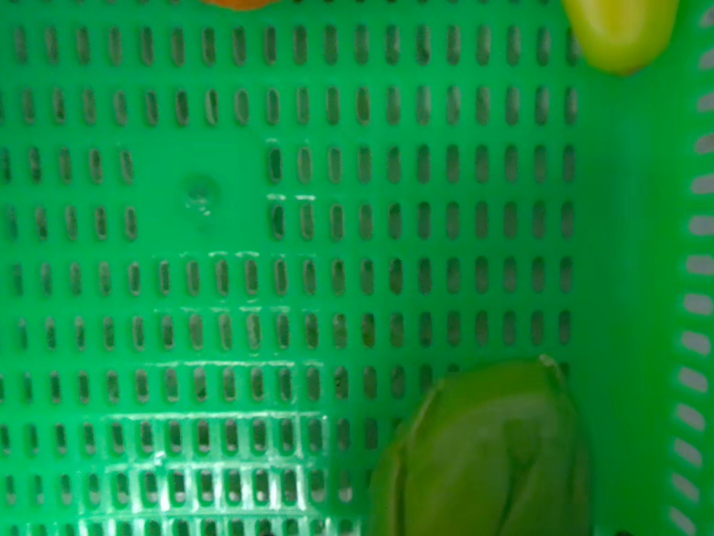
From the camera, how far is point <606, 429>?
approx. 98 mm

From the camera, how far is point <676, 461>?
approx. 82 mm

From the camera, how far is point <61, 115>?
approx. 118 mm

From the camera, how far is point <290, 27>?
approx. 106 mm

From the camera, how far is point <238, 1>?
approx. 89 mm

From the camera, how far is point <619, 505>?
approx. 96 mm

